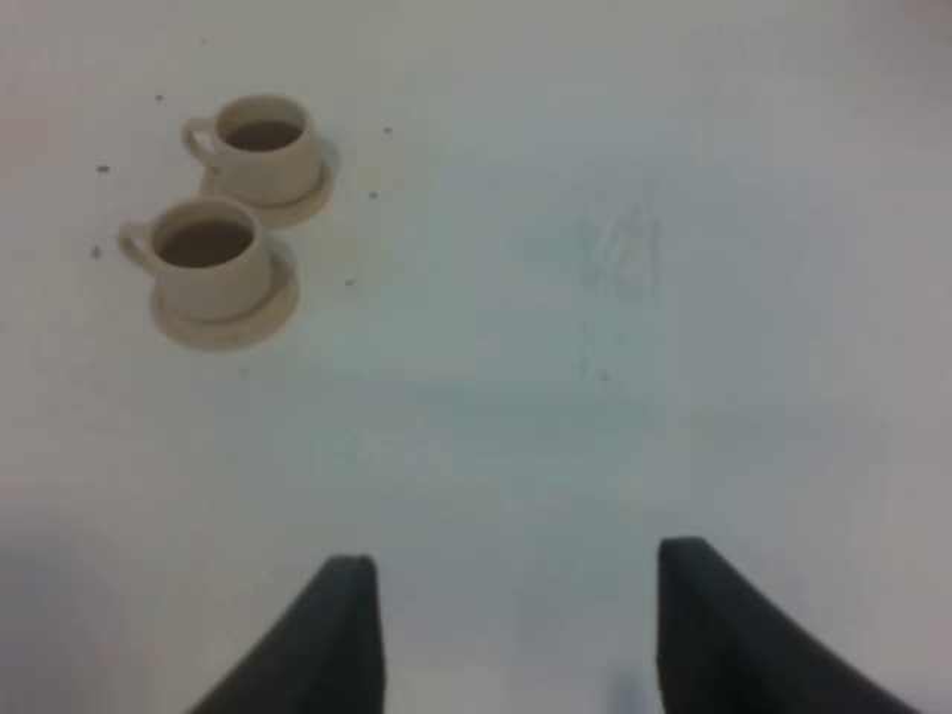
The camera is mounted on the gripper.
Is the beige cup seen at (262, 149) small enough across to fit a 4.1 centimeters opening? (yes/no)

No.

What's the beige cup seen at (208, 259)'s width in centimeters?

5.4 centimeters or so.

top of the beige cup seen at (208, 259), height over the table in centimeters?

Its top is 5.3 centimeters up.

